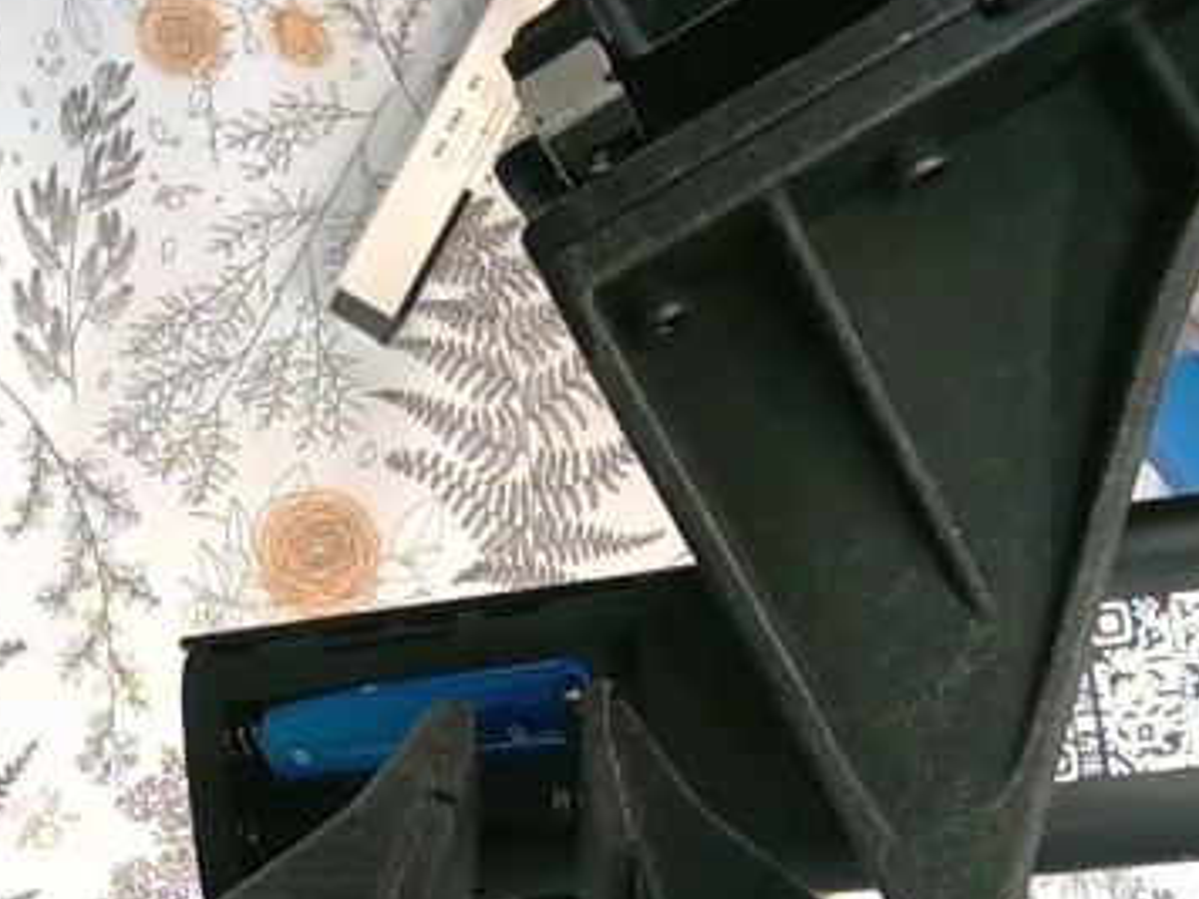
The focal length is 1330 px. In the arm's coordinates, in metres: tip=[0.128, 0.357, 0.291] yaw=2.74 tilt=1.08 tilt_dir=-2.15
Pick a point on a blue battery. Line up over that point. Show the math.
Blue battery: at (325, 739)
Going straight down, the gripper lands at: (520, 724)
Offset right in the picture ≈ -0.021 m
Offset up in the picture ≈ -0.002 m
Picture right, in the arm's axes = (cos(yaw), sin(yaw)) = (cos(2.74), sin(2.74)) = (-0.920, 0.391)
Picture up, in the arm's axes = (-sin(yaw), cos(yaw)) = (-0.391, -0.920)
Move = offset right × picture right + offset up × picture up = -0.021 × (-0.920, 0.391) + (-0.002) × (-0.391, -0.920) = (0.020, -0.006) m
Goal = tip + move = (0.128, 0.357) + (0.020, -0.006) = (0.148, 0.351) m
Distance to move = √(0.020² + (-0.006)²) = 0.021 m
Lined up already (within 0.02 m)? 0.021 ≥ 0.02, so no
